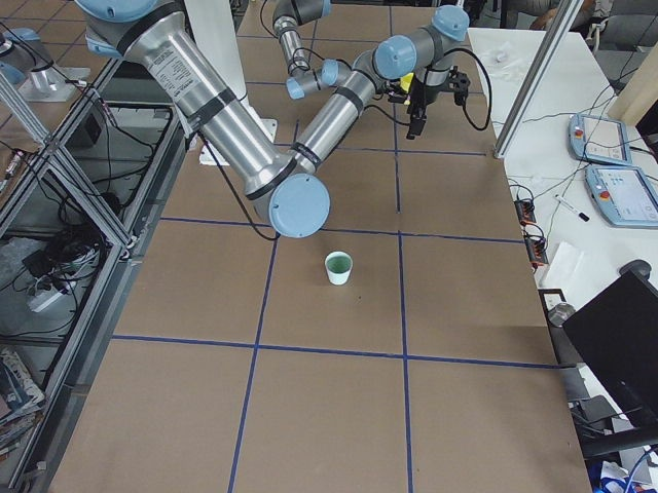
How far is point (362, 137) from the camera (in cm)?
151.6
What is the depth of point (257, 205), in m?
0.695
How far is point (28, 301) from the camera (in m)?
1.873
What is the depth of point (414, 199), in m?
1.329
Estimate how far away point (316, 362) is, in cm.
100.2
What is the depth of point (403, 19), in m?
2.075
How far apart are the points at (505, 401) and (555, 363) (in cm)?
18.8
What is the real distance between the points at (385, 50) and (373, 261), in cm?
61.6
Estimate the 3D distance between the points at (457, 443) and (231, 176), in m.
1.089
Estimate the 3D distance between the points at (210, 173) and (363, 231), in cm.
61.1
